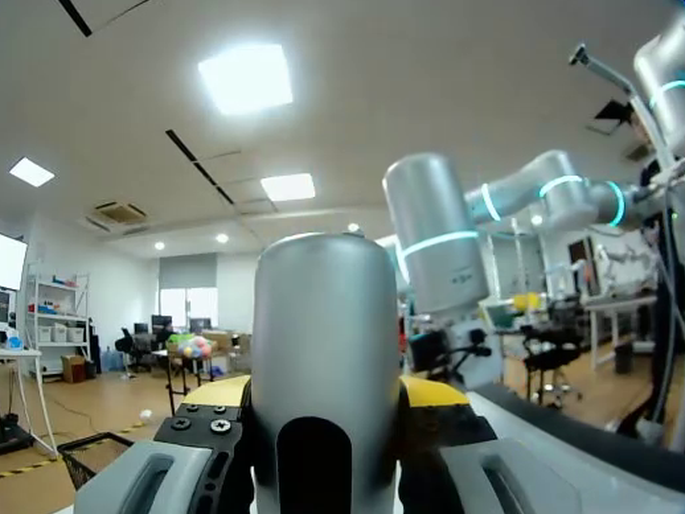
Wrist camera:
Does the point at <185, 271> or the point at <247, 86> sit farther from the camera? The point at <185, 271>
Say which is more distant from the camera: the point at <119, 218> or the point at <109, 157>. The point at <119, 218>
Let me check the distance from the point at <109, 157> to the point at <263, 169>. Approx. 5.8ft
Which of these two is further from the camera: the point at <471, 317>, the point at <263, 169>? The point at <263, 169>
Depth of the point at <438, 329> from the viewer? Approx. 1.0ft
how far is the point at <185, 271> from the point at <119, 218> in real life Approx. 6.4ft
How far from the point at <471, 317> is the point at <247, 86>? Approx. 6.7ft
